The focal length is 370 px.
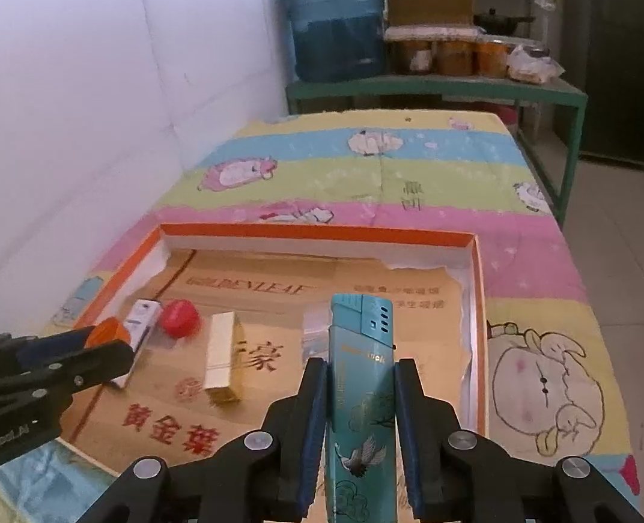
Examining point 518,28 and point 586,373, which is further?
point 518,28

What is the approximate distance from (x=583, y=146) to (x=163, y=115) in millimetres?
1932

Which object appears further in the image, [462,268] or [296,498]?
[462,268]

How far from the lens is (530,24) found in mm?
1474

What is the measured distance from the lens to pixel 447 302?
0.253m

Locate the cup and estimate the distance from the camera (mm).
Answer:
[108, 329], 183 mm

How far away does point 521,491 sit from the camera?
0.185ft

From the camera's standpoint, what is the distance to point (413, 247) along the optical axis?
28.5 centimetres

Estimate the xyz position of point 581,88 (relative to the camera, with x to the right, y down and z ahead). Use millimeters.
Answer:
(1267, -895, 1374)

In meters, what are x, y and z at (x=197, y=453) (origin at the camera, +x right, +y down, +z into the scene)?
(-0.077, 0.112, 0.191)

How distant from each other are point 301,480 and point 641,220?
1700 millimetres

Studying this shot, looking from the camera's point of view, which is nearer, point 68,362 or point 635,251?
point 68,362

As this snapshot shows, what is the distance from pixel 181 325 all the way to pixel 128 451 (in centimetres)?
10.0

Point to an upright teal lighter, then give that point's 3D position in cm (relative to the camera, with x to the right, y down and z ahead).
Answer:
(362, 415), at (1.2, 4.7, 10.5)

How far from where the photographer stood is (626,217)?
1140mm

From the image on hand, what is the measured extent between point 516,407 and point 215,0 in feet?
2.525

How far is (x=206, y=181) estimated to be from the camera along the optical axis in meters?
0.506

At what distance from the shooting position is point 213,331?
239mm

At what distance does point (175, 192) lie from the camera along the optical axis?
19.58 inches
